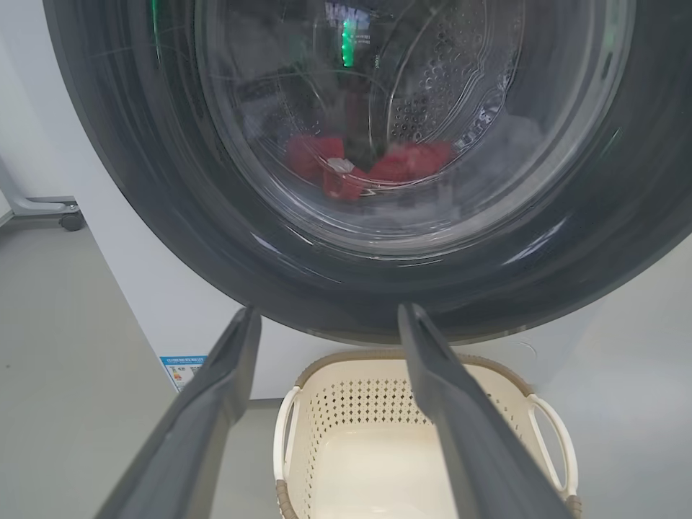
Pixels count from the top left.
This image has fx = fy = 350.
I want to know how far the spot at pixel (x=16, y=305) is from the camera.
51.2 centimetres.
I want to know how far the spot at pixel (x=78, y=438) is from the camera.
39.3 centimetres.
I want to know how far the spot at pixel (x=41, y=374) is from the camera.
44.1 centimetres.
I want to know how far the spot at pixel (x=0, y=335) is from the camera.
46.8 centimetres.
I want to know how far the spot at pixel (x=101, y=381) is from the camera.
45.5 centimetres.
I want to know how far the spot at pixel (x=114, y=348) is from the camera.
49.7 centimetres.
